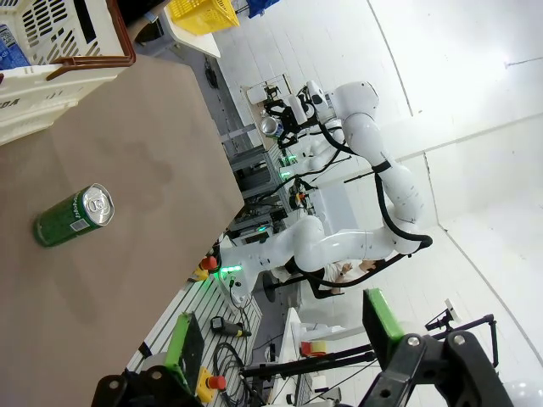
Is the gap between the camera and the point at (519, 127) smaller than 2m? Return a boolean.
False
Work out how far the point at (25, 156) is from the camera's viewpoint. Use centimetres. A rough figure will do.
33cm
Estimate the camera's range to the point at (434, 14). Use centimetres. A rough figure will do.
324cm
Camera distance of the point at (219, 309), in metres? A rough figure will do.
1.01m
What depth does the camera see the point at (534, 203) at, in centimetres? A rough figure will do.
344cm
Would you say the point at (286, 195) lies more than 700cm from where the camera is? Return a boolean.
False
